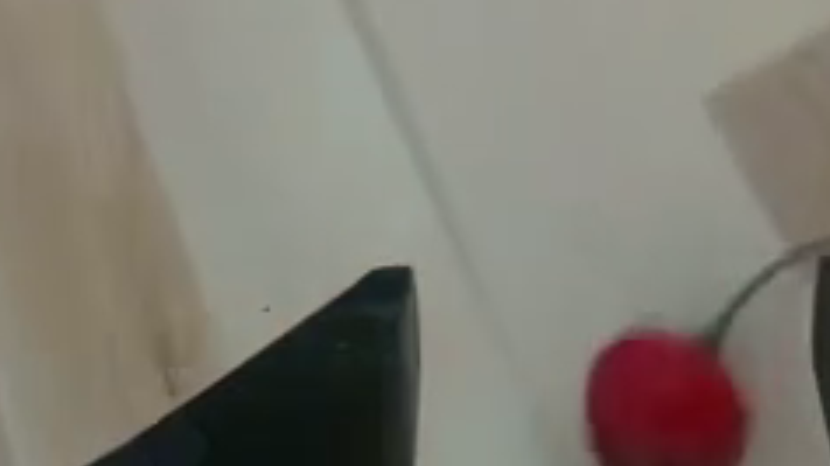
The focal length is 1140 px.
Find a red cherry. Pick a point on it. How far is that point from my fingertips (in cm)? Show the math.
Where the fingertips would meet: at (610, 311), depth ~ 11.0 cm
Red cherry: at (670, 415), depth ~ 14.1 cm
Ahead = object depth - fingertip depth = 14.1 - 11.0 = 3.1 cm
Right of the fingertips ~ 1.1 cm
Down from the fingertips ~ 1.9 cm
Distance = sqrt(ahead**2 + right**2 + down**2) = sqrt(3.1**2 + 1.1**2 + 1.9**2) = 3.8 cm
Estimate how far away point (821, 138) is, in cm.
16.3
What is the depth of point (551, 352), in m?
0.168
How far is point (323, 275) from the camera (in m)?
0.184
